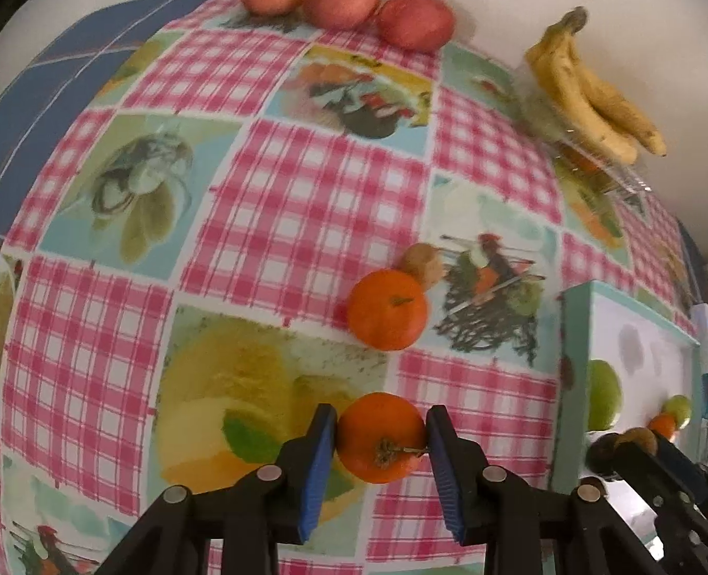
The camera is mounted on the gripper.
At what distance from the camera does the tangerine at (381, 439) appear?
100 mm
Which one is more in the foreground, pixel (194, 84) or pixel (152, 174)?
pixel (152, 174)
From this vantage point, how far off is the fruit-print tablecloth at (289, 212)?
176 mm
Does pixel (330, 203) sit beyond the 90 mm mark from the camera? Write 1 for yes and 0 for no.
1
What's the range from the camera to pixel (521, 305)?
196 mm
